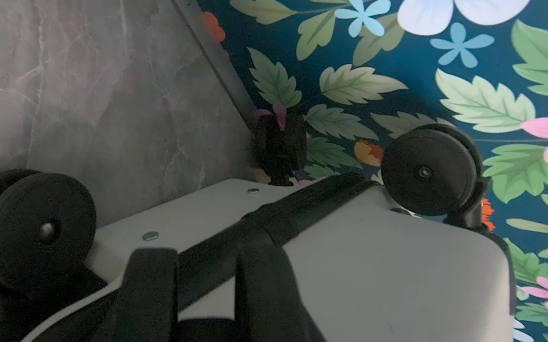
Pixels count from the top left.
### what depth is the wheel at pixel (39, 229) at
Give it in centimeters. Leave out the unit.
16.4

### Do you think point (103, 93) or point (451, 51) is closer to the camera?
point (103, 93)

### Which has the larger distance to the camera, point (435, 182) or point (195, 107)?
point (195, 107)

